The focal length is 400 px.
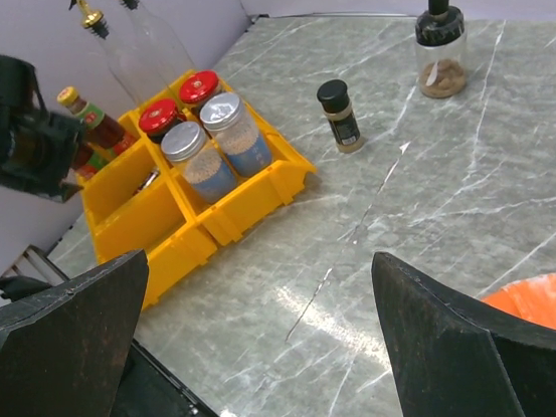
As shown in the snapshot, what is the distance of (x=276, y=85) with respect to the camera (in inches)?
29.64

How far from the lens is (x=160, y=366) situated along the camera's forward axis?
49.8 cm

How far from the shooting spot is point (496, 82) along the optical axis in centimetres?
55.8

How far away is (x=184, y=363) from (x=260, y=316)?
0.113 m

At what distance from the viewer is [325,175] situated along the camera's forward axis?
578 mm

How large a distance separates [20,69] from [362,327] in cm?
46.3

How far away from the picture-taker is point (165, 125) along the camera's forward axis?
572 mm

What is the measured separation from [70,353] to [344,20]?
83.3cm

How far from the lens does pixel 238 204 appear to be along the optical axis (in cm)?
52.4

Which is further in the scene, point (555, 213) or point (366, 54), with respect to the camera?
point (366, 54)

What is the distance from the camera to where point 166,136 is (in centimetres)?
51.1

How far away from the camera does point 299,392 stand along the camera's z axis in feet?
1.369

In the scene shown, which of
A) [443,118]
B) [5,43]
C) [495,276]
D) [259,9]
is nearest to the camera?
[495,276]

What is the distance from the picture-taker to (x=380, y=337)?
1.374 feet

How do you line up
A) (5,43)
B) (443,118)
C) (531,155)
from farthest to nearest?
(5,43), (443,118), (531,155)

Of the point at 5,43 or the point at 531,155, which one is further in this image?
the point at 5,43

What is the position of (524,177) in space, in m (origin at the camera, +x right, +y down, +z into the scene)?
(0.288, -0.036, 0.463)

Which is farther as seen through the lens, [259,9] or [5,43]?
[259,9]

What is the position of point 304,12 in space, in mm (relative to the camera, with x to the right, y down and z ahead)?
(58, -439, 886)

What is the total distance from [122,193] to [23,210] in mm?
211

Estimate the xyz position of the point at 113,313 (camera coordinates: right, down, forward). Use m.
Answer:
(-0.050, 0.032, 0.118)

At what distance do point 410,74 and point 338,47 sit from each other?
0.177m

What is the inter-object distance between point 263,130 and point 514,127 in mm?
341
